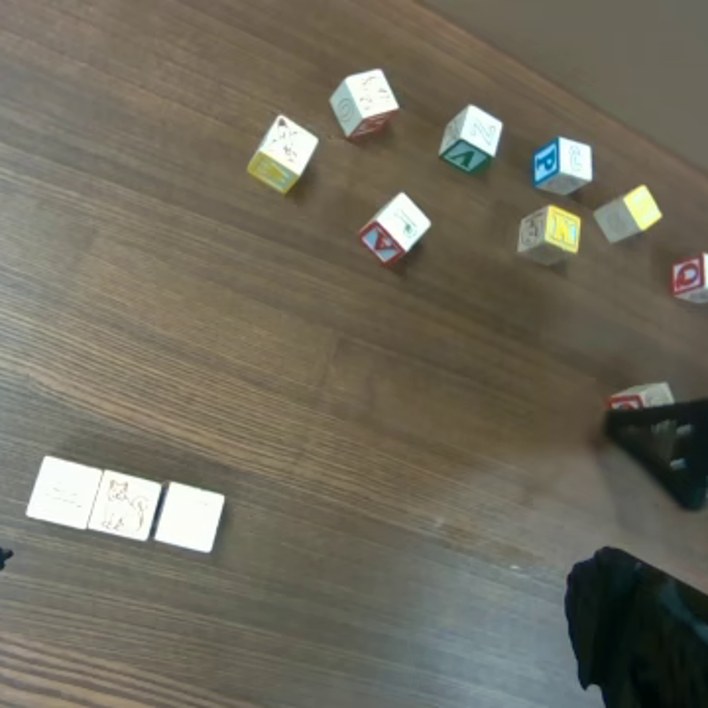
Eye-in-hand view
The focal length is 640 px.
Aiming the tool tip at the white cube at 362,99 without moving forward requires 5 cm to the right and 4 cm up.
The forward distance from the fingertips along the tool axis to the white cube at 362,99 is 38 cm.
